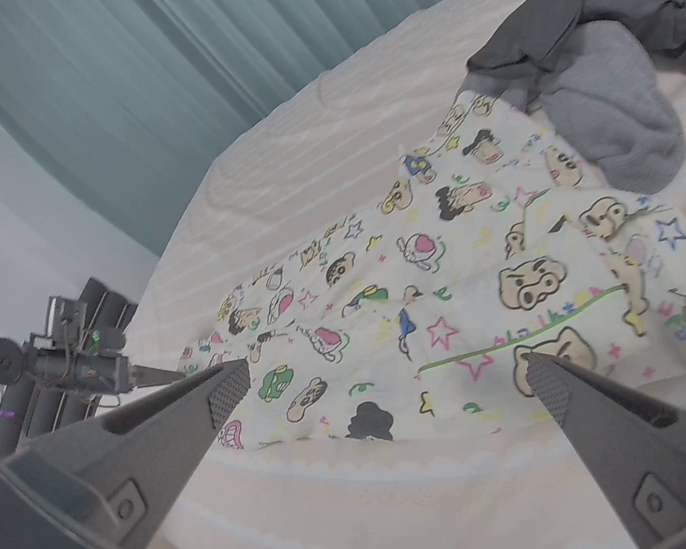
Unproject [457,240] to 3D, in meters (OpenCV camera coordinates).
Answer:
(0.113, -0.032, 0.277)

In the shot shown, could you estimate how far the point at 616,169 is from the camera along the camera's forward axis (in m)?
0.170

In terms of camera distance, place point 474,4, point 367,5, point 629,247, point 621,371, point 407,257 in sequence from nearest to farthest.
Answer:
point 621,371 < point 629,247 < point 407,257 < point 474,4 < point 367,5

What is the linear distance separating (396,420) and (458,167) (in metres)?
0.266

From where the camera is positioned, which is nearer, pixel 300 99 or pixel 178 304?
pixel 178 304

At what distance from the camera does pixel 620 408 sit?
1.80 inches

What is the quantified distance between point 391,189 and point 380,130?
0.211 m

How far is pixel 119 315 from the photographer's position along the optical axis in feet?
6.423

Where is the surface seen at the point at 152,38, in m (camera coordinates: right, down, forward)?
(-1.038, -1.135, 1.082)

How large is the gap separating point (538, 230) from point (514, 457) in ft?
0.562

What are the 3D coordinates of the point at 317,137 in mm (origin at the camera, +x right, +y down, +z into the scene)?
(-67, -326, 665)

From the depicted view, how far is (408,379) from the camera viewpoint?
23.3 cm

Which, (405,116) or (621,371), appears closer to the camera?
(621,371)

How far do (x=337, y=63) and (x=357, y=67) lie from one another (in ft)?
1.772

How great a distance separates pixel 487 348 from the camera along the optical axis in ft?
0.606

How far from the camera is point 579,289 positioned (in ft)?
0.493

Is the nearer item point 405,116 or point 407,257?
point 407,257

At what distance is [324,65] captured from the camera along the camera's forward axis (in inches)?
49.27

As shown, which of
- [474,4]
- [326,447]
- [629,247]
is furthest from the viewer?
[474,4]

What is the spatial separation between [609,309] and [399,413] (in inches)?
6.29

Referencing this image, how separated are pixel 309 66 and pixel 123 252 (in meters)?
2.046

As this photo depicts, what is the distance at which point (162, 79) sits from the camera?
1.265 m

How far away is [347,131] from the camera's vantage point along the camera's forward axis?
22.64 inches
